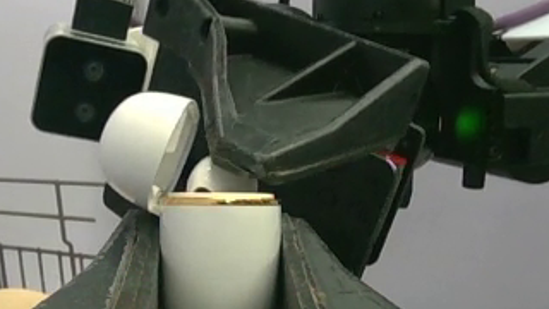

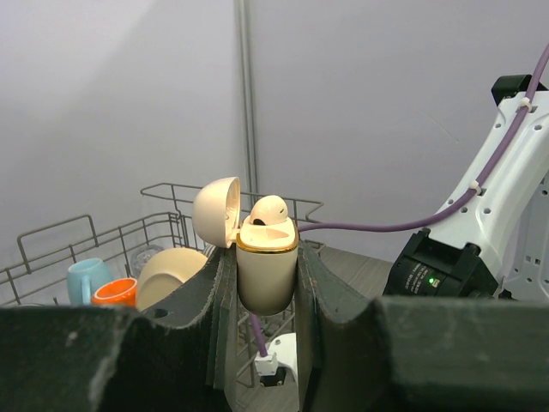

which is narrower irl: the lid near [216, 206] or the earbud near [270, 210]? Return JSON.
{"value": "earbud"}
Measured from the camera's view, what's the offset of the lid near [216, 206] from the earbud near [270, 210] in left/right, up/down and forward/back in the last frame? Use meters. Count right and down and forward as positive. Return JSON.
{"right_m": -0.018, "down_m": -0.002, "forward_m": -0.013}
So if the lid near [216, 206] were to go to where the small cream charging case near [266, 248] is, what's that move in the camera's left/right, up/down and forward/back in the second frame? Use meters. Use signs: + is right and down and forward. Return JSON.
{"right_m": 0.018, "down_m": 0.014, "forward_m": -0.005}
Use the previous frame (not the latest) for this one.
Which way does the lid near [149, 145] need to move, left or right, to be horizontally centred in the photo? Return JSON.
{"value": "right"}
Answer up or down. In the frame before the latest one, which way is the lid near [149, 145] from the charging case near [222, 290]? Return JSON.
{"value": "up"}
